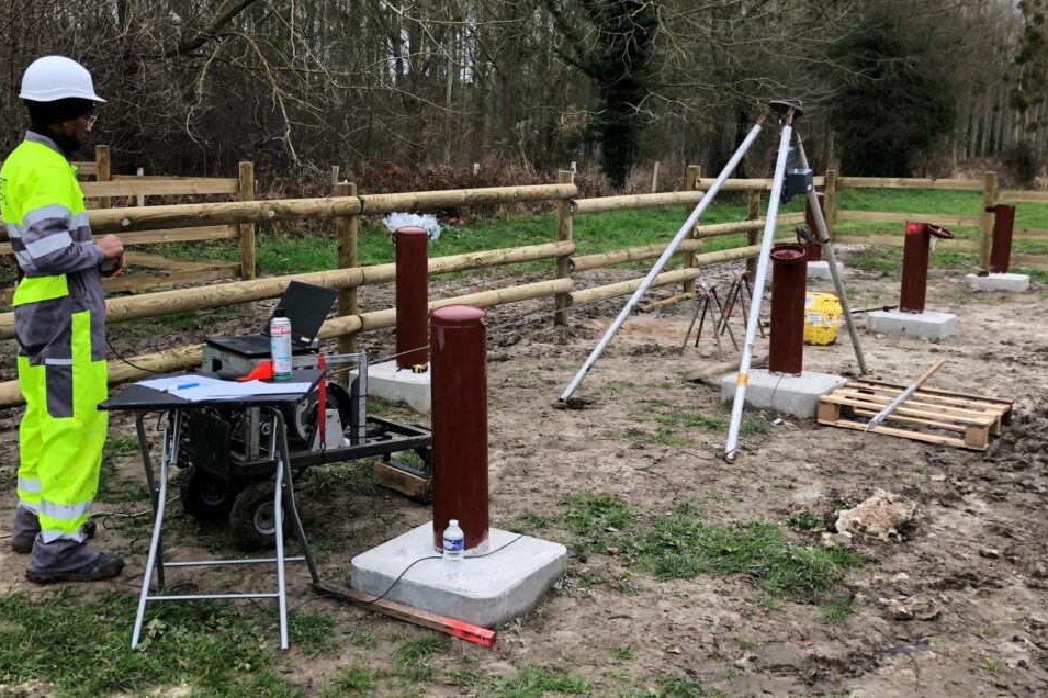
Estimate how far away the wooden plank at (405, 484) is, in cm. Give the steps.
Endpoints: (373, 468), (431, 492)
True size ≈ 30.4 cm
Apparent size = √((431 - 373)² + (492 - 468)²) = 63 px
Focal length ≈ 1000 px
Distance = focal length · true size / apparent size = 1000 · 30.4 / 63 = 482.5 cm
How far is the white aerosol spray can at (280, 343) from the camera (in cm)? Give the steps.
Endpoints: (279, 314), (282, 379)
True size ≈ 24.5 cm
Apparent size = √((282 - 279)² + (379 - 314)²) = 65 px
Distance = focal length · true size / apparent size = 1000 · 24.5 / 65 = 376.9 cm
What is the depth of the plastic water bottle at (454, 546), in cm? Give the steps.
Endpoints: (453, 519), (453, 581)
True size ≈ 22.6 cm
Apparent size = 581 - 519 = 62 px
Distance = focal length · true size / apparent size = 1000 · 22.6 / 62 = 364.5 cm
